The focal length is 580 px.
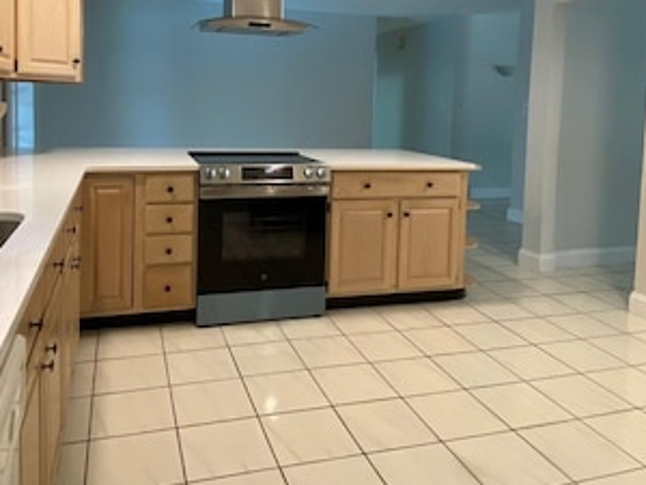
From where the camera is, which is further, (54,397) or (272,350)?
(272,350)

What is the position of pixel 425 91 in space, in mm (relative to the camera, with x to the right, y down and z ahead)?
(1397, -2125, 7860)

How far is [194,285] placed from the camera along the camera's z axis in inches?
128

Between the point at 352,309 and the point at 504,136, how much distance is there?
4797mm

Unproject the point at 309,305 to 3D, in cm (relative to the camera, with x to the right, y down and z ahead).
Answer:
(-9, 33, 346)

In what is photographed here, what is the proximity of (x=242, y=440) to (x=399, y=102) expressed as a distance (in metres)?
6.98

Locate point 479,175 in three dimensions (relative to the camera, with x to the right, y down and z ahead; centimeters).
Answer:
(202, -94, 769)

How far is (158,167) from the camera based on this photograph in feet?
9.90

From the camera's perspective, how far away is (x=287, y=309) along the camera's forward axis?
3.42m

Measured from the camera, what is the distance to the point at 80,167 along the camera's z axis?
284cm

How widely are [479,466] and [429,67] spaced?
641 cm

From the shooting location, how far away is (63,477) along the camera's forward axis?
6.65 ft

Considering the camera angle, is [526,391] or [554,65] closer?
[526,391]

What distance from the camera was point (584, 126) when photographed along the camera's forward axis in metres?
4.51

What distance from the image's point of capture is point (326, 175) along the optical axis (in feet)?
10.8

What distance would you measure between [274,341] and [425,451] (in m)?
1.08

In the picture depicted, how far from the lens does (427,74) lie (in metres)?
7.78

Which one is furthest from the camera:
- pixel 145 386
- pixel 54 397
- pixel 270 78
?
pixel 270 78

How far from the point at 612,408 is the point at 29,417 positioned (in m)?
2.32

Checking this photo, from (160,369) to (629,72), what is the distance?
13.6 ft

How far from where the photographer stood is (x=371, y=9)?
18.2ft

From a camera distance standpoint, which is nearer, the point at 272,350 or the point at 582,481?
the point at 582,481

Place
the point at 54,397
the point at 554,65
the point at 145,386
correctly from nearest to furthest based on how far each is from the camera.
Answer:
the point at 54,397 < the point at 145,386 < the point at 554,65
